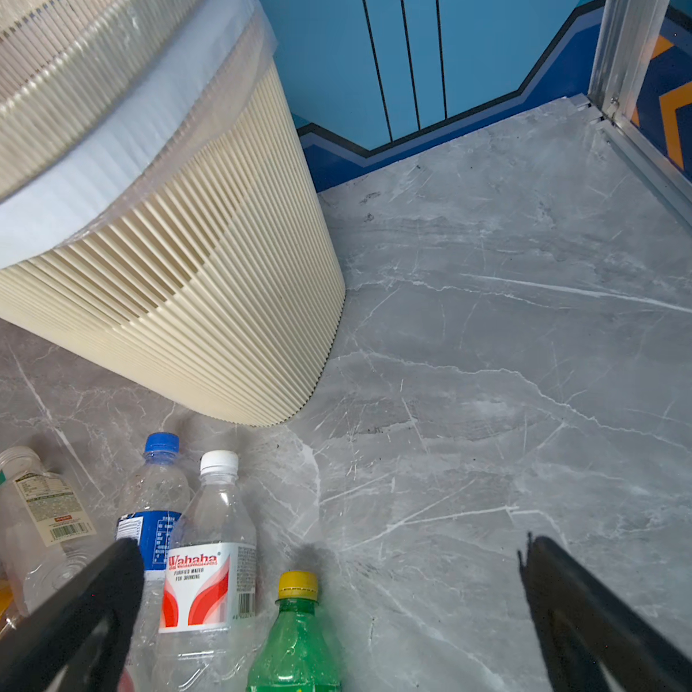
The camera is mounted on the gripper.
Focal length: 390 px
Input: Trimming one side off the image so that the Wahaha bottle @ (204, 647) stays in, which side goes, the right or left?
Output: right
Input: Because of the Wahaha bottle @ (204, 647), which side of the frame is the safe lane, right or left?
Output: right
